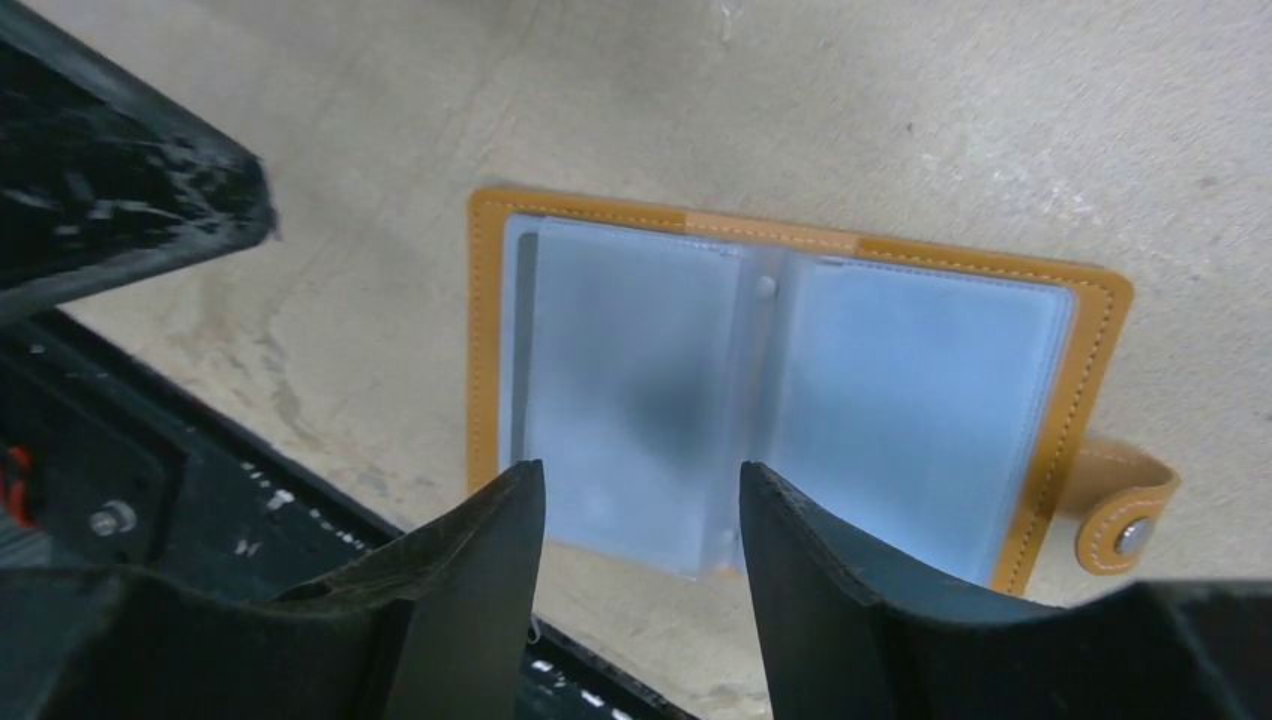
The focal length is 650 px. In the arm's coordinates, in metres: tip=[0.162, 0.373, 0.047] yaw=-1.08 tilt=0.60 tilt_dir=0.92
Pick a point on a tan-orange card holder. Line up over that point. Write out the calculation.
Tan-orange card holder: at (699, 341)
Going straight down, the gripper lands at: (672, 436)
Error right in the picture ≈ 0.007 m
Error up in the picture ≈ 0.027 m
Picture right, in the arm's axes = (cos(yaw), sin(yaw)) = (cos(-1.08), sin(-1.08)) = (0.471, -0.882)
Picture up, in the arm's axes = (-sin(yaw), cos(yaw)) = (0.882, 0.471)
Move = error right × picture right + error up × picture up = 0.007 × (0.471, -0.882) + 0.027 × (0.882, 0.471) = (0.027, 0.007) m
Goal = tip + move = (0.162, 0.373) + (0.027, 0.007) = (0.189, 0.380) m
Distance to move = √(0.027² + 0.007²) = 0.028 m
Lined up before moving (within 0.02 m)? 0.028 ≥ 0.02, so no
